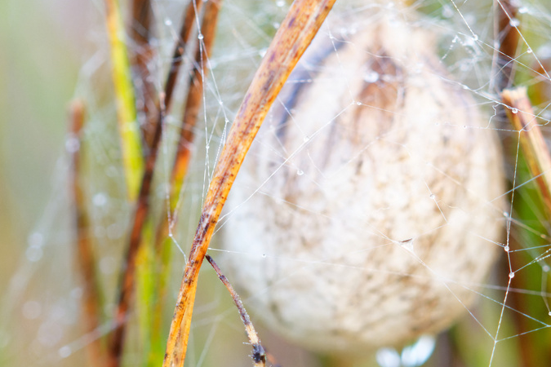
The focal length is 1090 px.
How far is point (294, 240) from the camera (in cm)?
7.9
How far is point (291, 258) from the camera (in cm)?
7.9
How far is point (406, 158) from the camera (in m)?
0.077
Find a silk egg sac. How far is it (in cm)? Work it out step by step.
Pixel: (367, 193)
Edge pixels: (330, 351), (405, 15)
Size in pixels = √((405 - 330)² + (351 - 15)²) = 344 px
Physical size ≈ 2.5 cm
Depth = focal length · physical size / size in pixels = 1090 · 2.5 / 344 = 7.9 cm
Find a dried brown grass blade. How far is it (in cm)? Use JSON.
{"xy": [86, 246], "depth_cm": 9.3}
